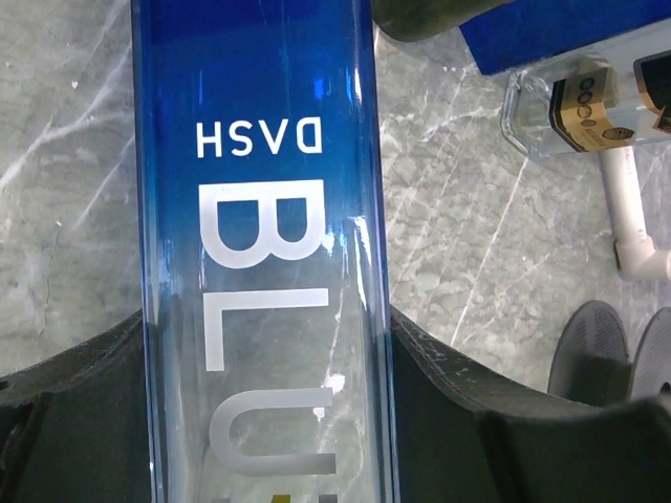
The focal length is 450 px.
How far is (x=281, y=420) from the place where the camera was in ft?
0.336

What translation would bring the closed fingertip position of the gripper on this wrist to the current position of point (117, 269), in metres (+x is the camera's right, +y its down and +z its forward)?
(-0.076, -0.010, 0.041)

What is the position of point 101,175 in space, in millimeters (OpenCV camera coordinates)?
(-100, -32, 184)

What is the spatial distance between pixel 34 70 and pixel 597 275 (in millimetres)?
537

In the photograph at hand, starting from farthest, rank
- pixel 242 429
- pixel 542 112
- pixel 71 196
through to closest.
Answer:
pixel 542 112 > pixel 71 196 > pixel 242 429

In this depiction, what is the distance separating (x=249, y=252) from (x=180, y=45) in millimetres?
51

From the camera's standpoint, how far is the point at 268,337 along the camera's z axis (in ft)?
0.337

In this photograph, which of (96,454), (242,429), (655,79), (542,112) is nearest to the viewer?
(96,454)

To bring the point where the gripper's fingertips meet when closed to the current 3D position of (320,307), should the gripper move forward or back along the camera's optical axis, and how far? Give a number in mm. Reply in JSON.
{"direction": "back", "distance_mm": 43}

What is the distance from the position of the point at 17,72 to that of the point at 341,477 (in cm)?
18.4

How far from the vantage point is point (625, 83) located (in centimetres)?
31.5

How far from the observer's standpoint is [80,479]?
73mm

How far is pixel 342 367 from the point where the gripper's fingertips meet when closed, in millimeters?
48

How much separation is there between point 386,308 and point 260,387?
3.5 centimetres

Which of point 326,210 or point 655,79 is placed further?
point 655,79

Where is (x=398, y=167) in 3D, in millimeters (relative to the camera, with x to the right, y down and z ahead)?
(41, -56, 305)

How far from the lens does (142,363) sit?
10.3 cm

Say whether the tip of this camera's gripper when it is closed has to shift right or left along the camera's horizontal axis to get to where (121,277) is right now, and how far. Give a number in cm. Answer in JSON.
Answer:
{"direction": "left", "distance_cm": 7.5}

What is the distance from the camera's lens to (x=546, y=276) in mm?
437

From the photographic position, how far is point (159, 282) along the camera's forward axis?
102mm

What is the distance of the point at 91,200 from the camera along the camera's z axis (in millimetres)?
182

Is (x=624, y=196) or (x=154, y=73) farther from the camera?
(x=624, y=196)

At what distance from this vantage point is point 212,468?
0.100 metres

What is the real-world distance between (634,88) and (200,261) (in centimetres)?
32.5

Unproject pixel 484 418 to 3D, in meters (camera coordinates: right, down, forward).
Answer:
(0.020, 0.023, 0.062)

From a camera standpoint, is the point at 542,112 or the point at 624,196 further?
the point at 624,196

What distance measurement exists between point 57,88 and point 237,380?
0.490 feet
